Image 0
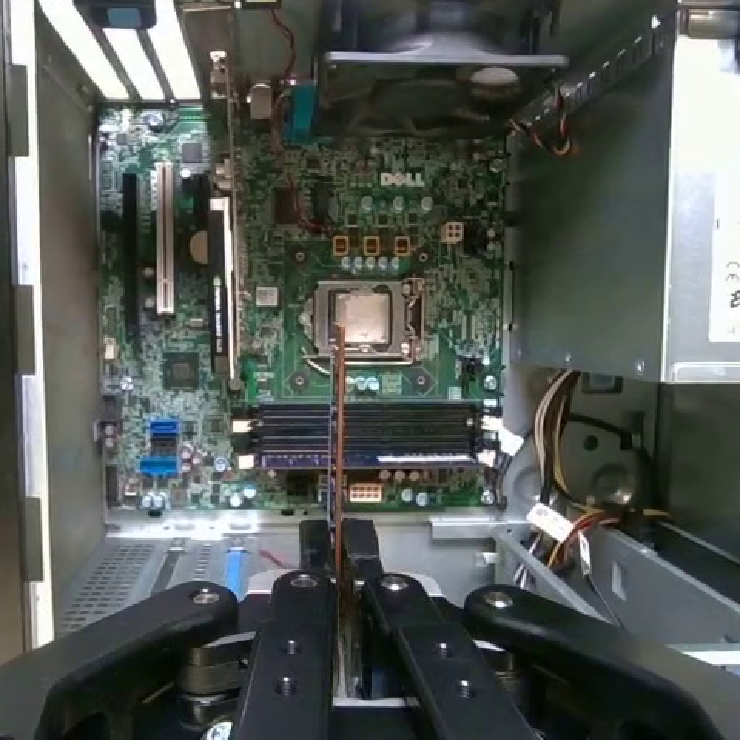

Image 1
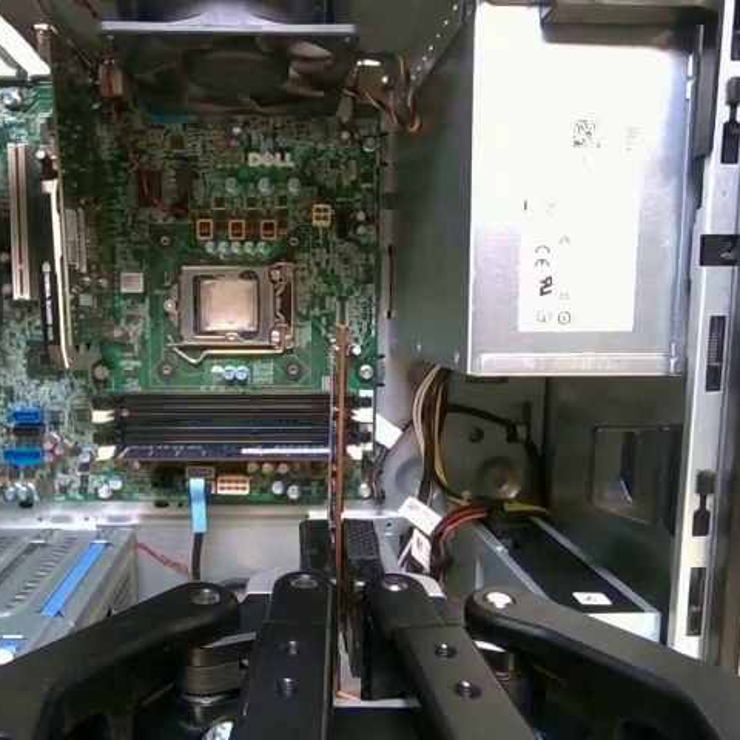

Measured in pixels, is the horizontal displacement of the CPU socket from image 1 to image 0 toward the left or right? right
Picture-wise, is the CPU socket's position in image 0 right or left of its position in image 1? right
